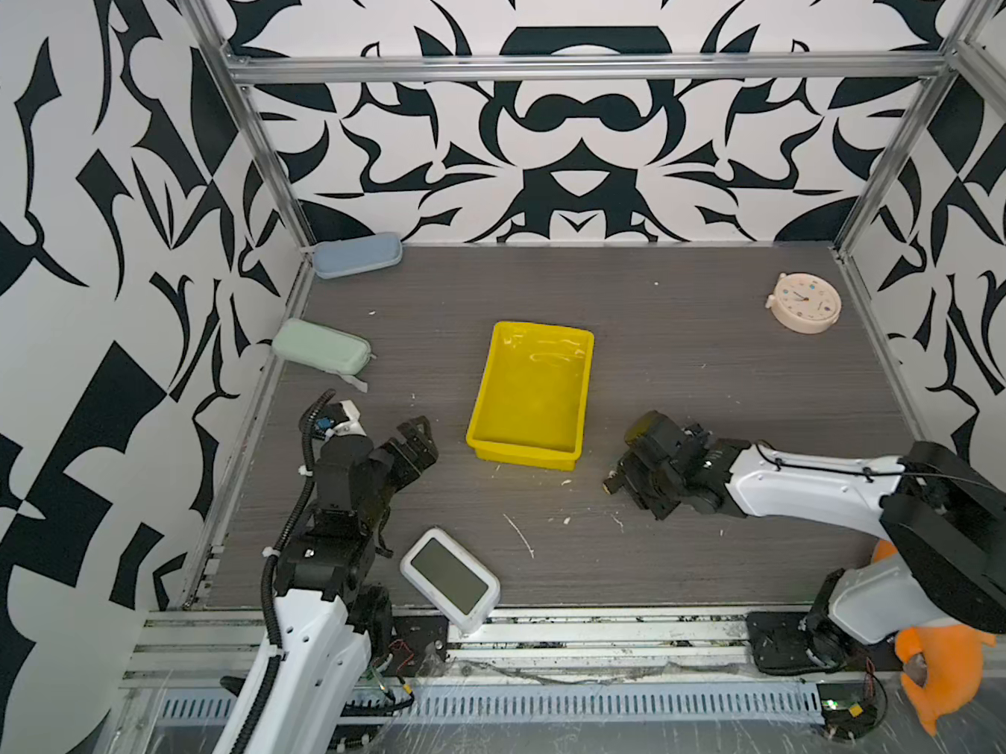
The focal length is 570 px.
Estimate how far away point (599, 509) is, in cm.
87.6
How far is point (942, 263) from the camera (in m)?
0.982
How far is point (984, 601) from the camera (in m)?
0.431
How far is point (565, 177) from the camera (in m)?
1.148
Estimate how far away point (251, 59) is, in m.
0.948
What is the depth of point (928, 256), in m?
1.012
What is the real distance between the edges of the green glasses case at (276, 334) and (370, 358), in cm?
18.8
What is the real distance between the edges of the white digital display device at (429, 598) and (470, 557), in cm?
7.2
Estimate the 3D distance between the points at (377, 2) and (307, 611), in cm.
83.8
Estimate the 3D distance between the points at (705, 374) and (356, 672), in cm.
69.9
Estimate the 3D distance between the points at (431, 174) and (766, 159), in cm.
67.3
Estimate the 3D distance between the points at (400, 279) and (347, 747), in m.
0.784
